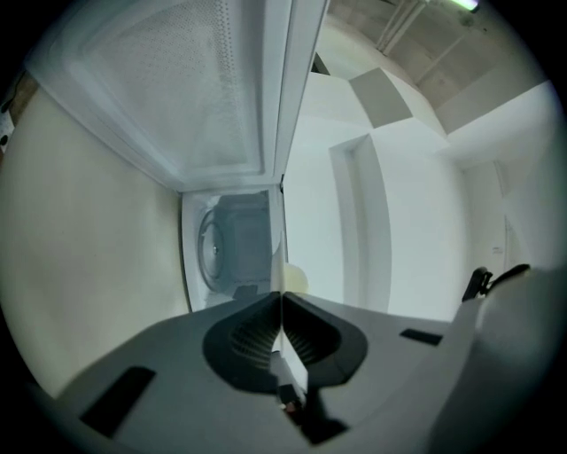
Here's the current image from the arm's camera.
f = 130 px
### When you look at this photo, can you tell me which of the two, the spot at pixel [244, 119] or the spot at pixel [300, 252], is positioned farther away from the camera that took it?
the spot at pixel [300, 252]

### What's the camera-distance offset of the spot at pixel [404, 261] beyond the spot at pixel [273, 231]?
18.9 cm

### Going by depth from the camera, is the spot at pixel [218, 159] the nearer one relative to the spot at pixel [275, 122]?
no

### Distance of the spot at pixel [392, 221] from the lens?
46.6 cm

### What's the 3D distance the spot at pixel [275, 122] to the spot at pixel [392, 221]?
58.0 cm

